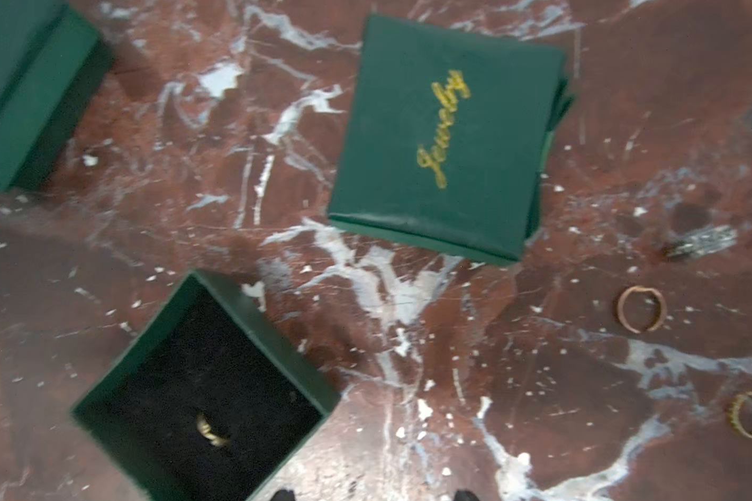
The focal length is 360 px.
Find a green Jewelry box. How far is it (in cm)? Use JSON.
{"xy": [211, 400], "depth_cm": 16.7}
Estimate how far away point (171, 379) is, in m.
0.168
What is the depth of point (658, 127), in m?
0.164
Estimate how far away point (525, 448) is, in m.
0.169
